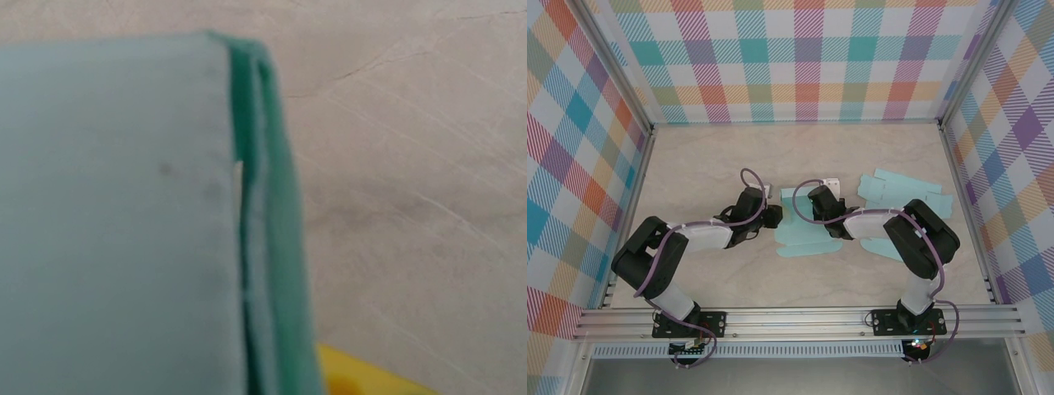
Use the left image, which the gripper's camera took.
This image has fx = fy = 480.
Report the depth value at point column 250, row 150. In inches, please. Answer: 6 in
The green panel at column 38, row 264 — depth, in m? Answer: 0.12 m
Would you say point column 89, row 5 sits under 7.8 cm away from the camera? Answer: no
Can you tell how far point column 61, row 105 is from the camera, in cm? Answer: 14 cm
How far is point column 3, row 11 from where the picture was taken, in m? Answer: 0.15 m
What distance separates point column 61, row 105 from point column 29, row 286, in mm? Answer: 55 mm
